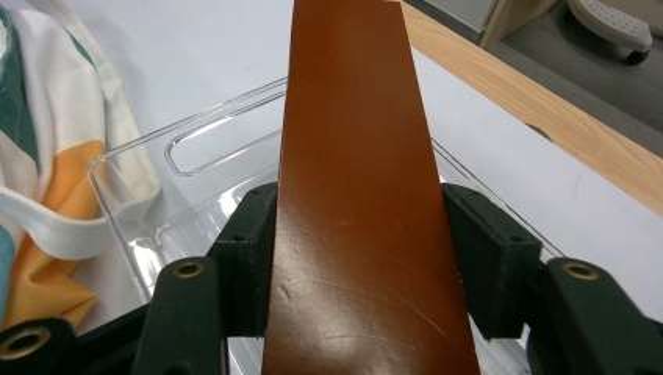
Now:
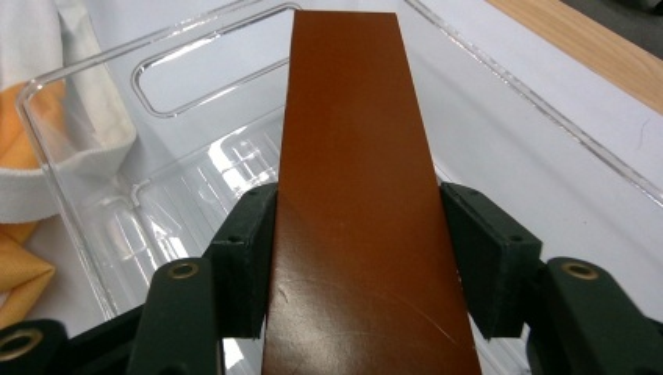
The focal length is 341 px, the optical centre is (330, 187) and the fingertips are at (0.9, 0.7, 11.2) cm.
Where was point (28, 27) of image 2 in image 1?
[80, 102]
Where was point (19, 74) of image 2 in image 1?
[72, 140]
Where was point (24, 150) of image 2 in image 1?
[77, 202]
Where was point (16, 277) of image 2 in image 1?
[69, 302]
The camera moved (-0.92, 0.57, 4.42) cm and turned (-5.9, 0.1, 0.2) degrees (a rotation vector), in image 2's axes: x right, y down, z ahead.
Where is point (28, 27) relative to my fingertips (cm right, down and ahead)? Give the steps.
Match in image 1: (80, 102)
Lens distortion: small
Without the rotation = (80, 102) rotated by (5.9, -0.1, -0.2) degrees = (71, 64)
Disparity in x = 71 - 28 = 43 px
Pixels from centre = 71 - 330 = -259 px
Depth = (focal length * move right - pixels from centre * move ahead) / disparity = (341 * (-0.92) - (-259) * 4.42) / 43 = (-313.72 - (-1144.78)) / 43 = 831.06 / 43 = 19.3 cm
Right of the camera = (x - centre x) * depth / focal length = (28 - 330) * 19.3 / 341 = -17.1 cm
Down from the camera = (y - centre y) * depth / focal length = (27 - 187) * 19.3 / 341 = -9.1 cm
Offset = (right, down, depth) - fingertips = (-17.1, -9.1, 19.3) - (0.9, 0.7, 11.2) = (-18.0, -9.8, 8.1) cm
Would closing now pinch that exact spot? no
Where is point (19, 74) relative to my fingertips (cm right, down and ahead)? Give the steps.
Match in image 1: (72, 140)
Lens distortion: small
Without the rotation = (72, 140) rotated by (5.9, -0.1, -0.2) degrees = (66, 104)
Disparity in x = 66 - 19 = 47 px
Pixels from centre = 66 - 330 = -264 px
Depth = (focal length * move right - pixels from centre * move ahead) / disparity = (341 * (-0.92) - (-264) * 4.42) / 47 = (-313.72 - (-1166.88)) / 47 = 853.16 / 47 = 18.2 cm
Right of the camera: about -16.8 cm
Down from the camera: about -6.1 cm
Offset = (right, down, depth) - fingertips = (-16.8, -6.1, 18.2) - (0.9, 0.7, 11.2) = (-17.7, -6.8, 7.0) cm
Would closing now pinch that exact spot? no
